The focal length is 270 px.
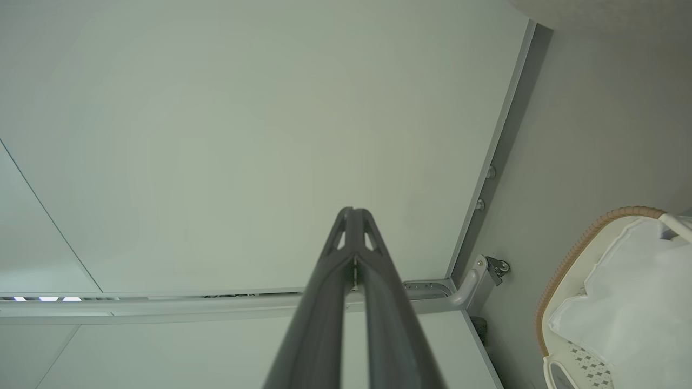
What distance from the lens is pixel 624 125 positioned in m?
0.418

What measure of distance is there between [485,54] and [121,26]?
71.1 centimetres

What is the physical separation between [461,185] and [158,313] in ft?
3.071

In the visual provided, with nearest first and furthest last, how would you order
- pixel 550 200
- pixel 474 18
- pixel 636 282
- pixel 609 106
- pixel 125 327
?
pixel 636 282, pixel 609 106, pixel 474 18, pixel 550 200, pixel 125 327

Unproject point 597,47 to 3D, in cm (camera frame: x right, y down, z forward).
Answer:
(45.6, -26.6, 45.4)

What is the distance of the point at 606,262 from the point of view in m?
0.355

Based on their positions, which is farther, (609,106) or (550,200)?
(550,200)

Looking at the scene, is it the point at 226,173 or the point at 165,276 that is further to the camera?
the point at 165,276

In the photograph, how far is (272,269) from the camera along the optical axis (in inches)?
32.37

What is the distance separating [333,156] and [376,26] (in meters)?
0.291

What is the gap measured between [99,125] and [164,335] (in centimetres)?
54.9

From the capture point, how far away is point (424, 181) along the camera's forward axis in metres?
0.712

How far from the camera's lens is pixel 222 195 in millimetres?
670

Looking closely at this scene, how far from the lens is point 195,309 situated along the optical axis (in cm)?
76.5

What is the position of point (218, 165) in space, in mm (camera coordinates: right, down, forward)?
(-302, -68, 627)

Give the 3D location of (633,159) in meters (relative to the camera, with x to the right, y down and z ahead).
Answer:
(0.463, -0.056, 0.404)

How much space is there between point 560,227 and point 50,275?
1346 mm

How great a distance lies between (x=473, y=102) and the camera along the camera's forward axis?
1.987ft

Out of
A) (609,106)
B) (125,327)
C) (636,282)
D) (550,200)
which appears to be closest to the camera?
(636,282)

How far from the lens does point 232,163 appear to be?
63.1 cm

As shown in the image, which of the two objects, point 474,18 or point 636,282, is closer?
point 636,282

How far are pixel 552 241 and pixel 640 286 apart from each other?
9.17 inches

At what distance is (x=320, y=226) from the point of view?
0.765 m
